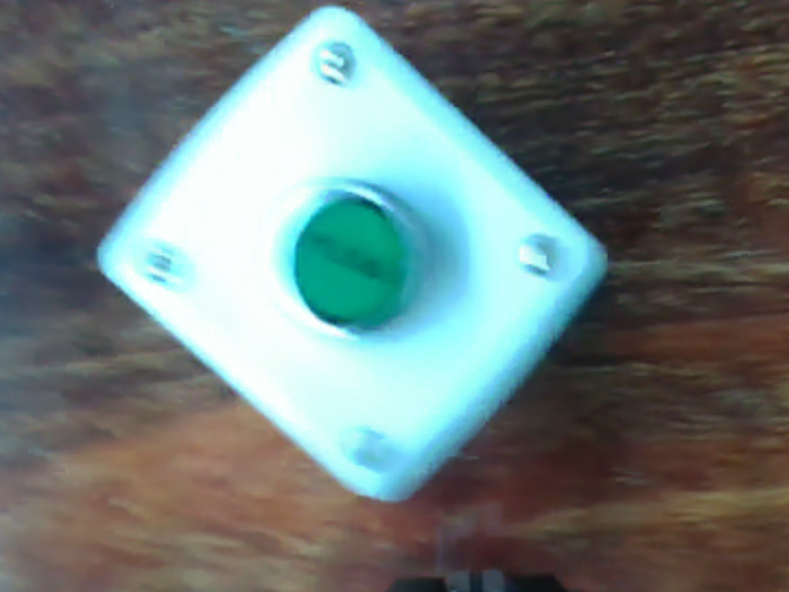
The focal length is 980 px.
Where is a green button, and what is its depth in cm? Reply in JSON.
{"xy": [350, 261], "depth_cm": 18.3}
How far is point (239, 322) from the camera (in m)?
0.20
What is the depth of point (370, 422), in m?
0.20
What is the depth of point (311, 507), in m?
0.27
